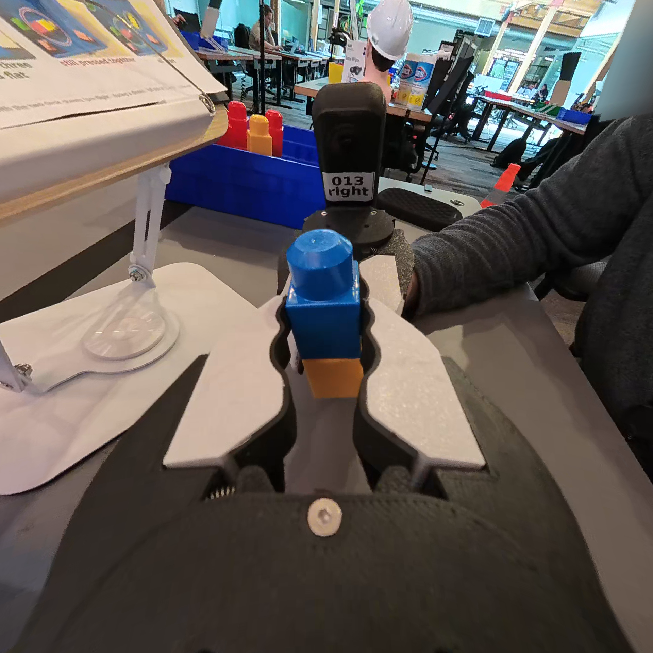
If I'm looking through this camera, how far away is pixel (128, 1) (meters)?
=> 0.191 meters
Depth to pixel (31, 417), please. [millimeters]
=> 197 millimeters
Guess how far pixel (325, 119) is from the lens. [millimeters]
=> 167 millimeters
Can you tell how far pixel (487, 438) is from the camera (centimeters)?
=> 6.6 centimeters
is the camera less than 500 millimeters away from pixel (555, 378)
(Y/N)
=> Y
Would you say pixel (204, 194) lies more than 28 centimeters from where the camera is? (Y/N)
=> Y
